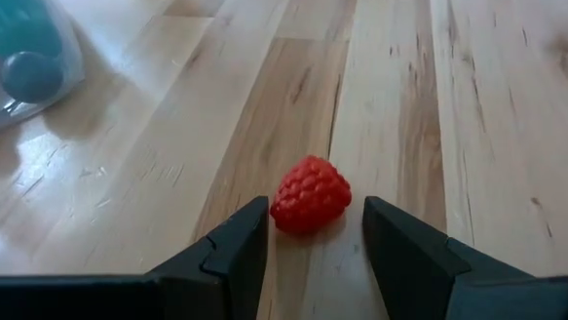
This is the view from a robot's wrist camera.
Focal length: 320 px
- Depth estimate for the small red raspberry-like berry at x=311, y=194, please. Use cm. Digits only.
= 10.4
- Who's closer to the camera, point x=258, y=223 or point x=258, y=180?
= point x=258, y=223
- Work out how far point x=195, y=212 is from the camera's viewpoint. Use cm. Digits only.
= 12.1
